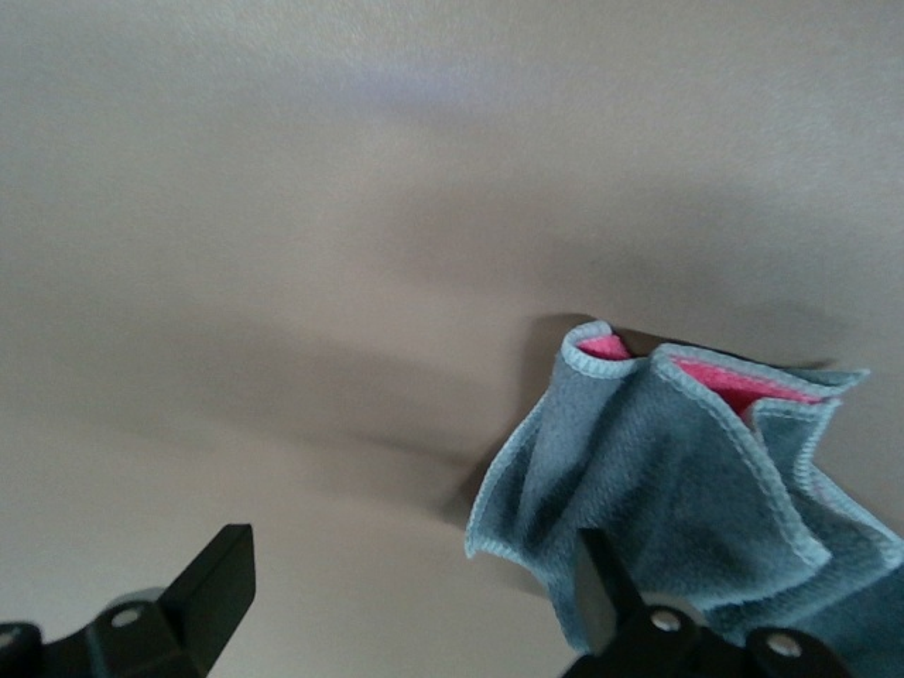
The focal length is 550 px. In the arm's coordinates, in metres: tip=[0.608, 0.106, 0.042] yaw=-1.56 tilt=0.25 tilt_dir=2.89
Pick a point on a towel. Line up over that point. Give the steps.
Towel: at (675, 451)
Going straight down, the gripper lands at: (434, 452)
Error right in the picture ≈ 0.080 m
Error up in the picture ≈ 0.018 m
Picture right, in the arm's axes = (cos(yaw), sin(yaw)) = (cos(-1.56), sin(-1.56)) = (0.011, -1.000)
Picture up, in the arm's axes = (-sin(yaw), cos(yaw)) = (1.000, 0.011)
Move = error right * picture right + error up * picture up = 0.080 * (0.011, -1.000) + 0.018 * (1.000, 0.011) = (0.019, -0.080) m
Goal = tip + move = (0.608, 0.106) + (0.019, -0.080) = (0.627, 0.026) m
Distance to move = sqrt(0.019^2 + (-0.080)^2) = 0.082 m
Lined up to begin with (within 0.02 m)? 0.082 >= 0.02, so no
